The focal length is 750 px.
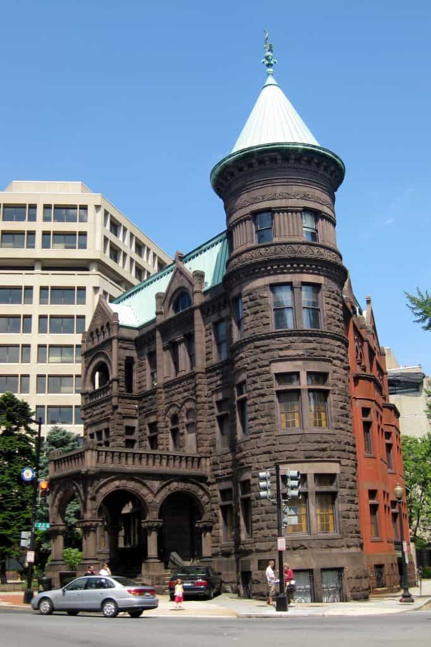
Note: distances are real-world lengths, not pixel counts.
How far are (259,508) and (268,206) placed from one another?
539 inches

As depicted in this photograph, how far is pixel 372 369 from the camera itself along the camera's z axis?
45031mm

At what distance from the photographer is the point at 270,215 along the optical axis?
35.2 meters

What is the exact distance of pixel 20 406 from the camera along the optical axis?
5441 centimetres

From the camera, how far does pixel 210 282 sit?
4084 cm

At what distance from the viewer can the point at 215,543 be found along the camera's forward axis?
36312 millimetres

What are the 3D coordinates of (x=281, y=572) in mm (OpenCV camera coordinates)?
(2234, 8434, 25500)

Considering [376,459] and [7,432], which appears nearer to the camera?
[376,459]

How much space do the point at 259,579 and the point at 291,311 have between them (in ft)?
38.0

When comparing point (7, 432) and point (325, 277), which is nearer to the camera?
point (325, 277)

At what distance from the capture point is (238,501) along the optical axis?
3403 centimetres

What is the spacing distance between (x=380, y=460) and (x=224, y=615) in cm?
1507

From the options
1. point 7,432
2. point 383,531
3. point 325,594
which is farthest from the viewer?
point 7,432

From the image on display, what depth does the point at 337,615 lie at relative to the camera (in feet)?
79.9

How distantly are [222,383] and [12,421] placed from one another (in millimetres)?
22156

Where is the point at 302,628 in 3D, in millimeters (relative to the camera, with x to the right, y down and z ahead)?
(2158, 7588, 18719)

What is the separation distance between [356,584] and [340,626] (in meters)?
12.5

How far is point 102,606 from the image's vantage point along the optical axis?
967 inches

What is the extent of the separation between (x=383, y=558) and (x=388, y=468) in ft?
25.8

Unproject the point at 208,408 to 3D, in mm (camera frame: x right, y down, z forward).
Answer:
(-338, 4327, 38375)

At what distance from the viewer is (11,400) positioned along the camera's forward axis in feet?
178

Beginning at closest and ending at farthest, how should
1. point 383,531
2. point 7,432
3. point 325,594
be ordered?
point 325,594 → point 383,531 → point 7,432

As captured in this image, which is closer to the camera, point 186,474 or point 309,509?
point 309,509
